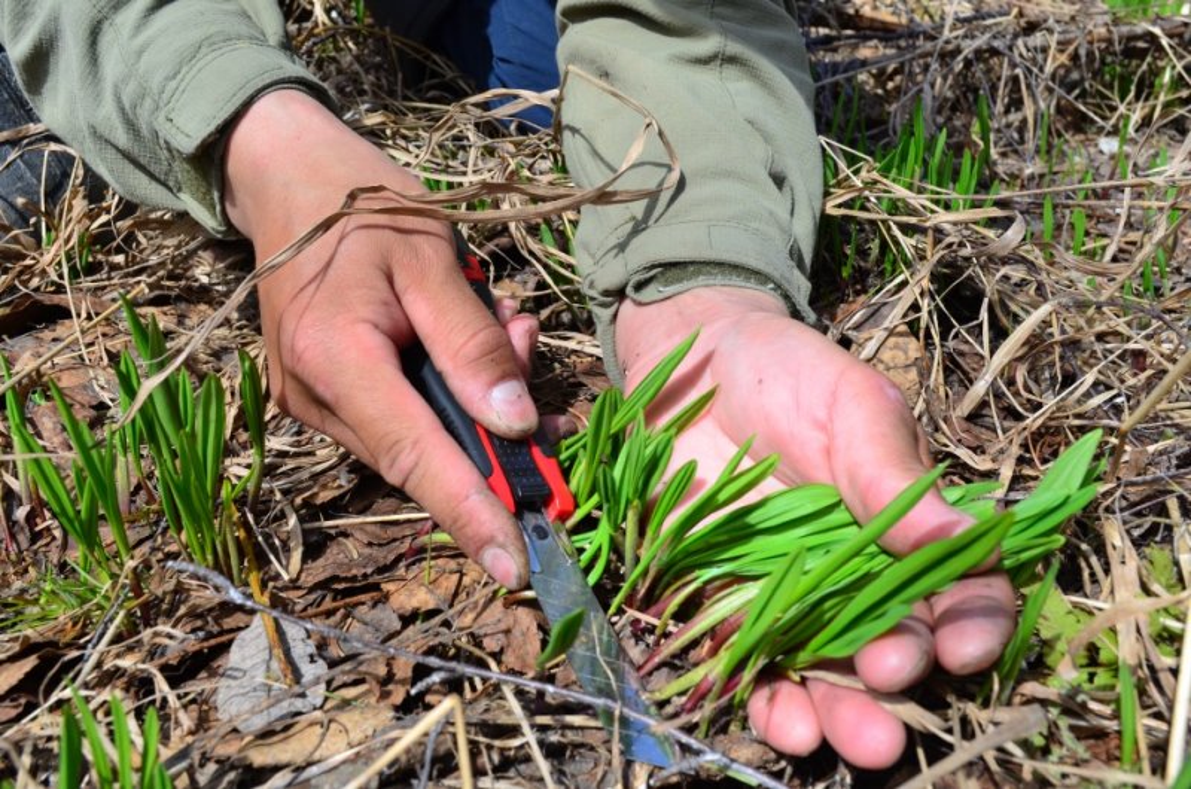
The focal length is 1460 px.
Q: Let me know the depth of the red knife handle near 487,450. Reply in plain English.
A: Roughly 52 cm.
Q: Can you tell how far the utility knife is from the camera? Reply in plain English.
A: Close to 50 cm.
Q: Determine whether the red knife handle near 487,450 is narrower than 1.4 cm. Write 1 for yes and 0 for no.
A: 0
